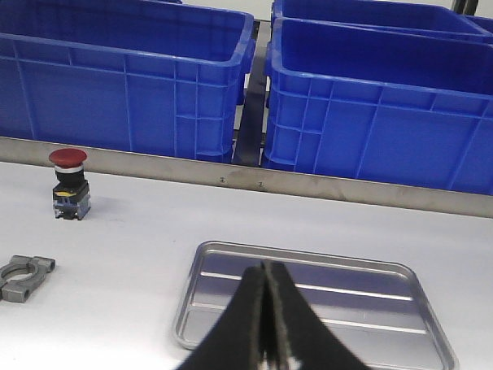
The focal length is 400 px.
Prompt: Where do I need to move, side to side and up and down, to be pointing at the shallow ridged metal tray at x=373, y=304?
Response: Right 10.8 centimeters; down 17.6 centimeters.

Prompt: Along the gripper's pointing direction, would the shallow ridged metal tray lie beyond a 9.9 centimeters advance?
Response: Yes.

